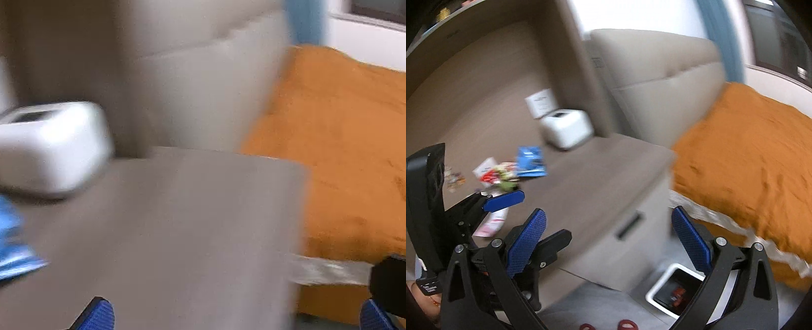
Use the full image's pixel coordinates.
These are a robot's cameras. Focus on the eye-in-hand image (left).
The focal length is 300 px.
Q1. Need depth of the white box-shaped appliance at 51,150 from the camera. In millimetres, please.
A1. 311 millimetres

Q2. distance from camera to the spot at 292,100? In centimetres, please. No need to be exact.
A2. 120 centimetres

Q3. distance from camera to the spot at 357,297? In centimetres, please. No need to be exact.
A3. 70 centimetres

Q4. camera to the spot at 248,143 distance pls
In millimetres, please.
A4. 886 millimetres

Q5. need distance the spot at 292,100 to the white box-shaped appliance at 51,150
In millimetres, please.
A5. 1064 millimetres

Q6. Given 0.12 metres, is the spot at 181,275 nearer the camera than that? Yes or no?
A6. No

